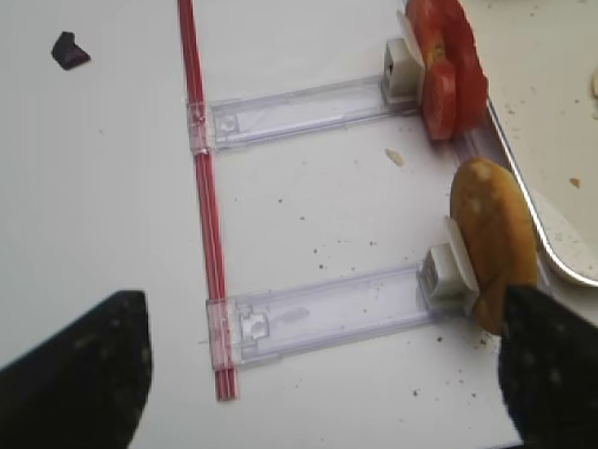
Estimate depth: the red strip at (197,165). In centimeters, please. 37.5 centimeters
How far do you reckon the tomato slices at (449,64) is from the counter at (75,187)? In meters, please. 0.244 meters
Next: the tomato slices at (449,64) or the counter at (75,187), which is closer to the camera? the tomato slices
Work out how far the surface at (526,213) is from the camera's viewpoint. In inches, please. 9.6 inches
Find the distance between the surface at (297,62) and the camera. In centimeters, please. 40.3 centimeters
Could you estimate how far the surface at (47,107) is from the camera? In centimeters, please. 40.5 centimeters
